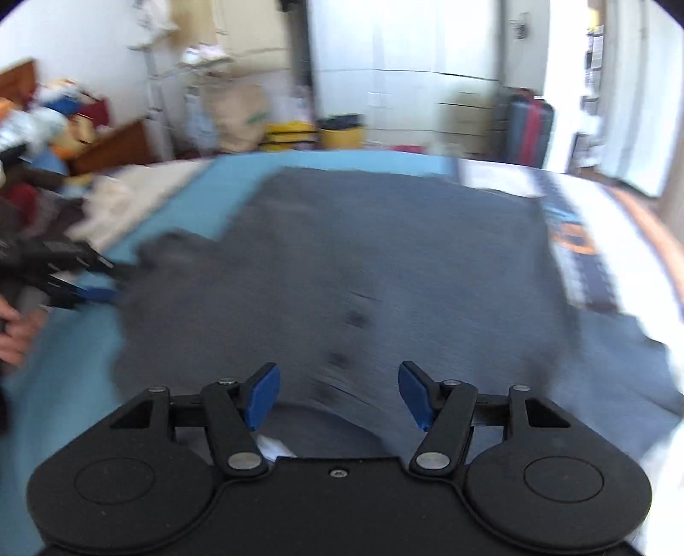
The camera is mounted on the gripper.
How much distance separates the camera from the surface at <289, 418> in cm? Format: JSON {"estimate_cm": 20.6}
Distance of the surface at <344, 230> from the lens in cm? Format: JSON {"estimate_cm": 35.7}
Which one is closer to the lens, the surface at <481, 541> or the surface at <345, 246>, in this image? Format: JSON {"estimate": "surface at <481, 541>"}
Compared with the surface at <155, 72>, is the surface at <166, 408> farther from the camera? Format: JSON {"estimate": false}
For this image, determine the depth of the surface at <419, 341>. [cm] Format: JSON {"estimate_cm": 24.5}
